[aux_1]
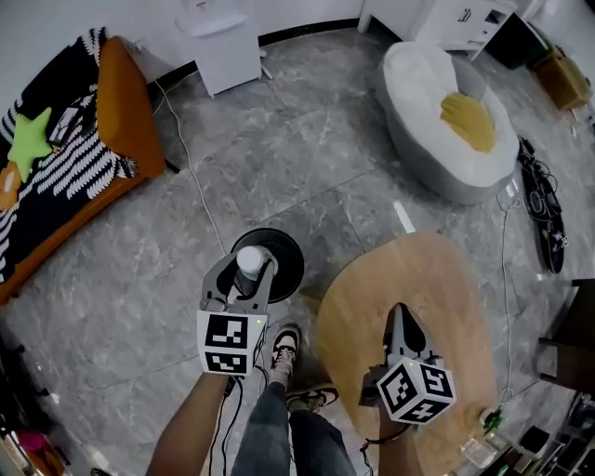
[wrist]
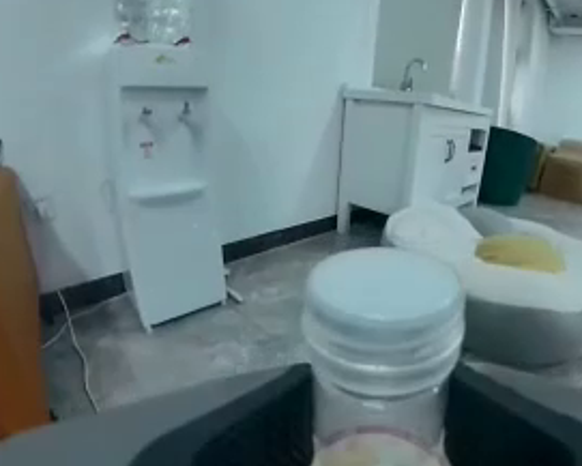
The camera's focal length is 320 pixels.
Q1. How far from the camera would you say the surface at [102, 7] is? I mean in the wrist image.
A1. 0.86 m

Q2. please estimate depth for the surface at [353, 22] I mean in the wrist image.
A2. 1.45 m

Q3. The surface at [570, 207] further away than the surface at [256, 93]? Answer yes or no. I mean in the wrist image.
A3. Yes

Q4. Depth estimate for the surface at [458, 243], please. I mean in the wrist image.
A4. 1.16 m

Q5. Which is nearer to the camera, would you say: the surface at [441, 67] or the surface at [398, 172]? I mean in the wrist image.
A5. The surface at [398, 172]

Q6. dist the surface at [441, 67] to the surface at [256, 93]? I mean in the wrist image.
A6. 1.86 m

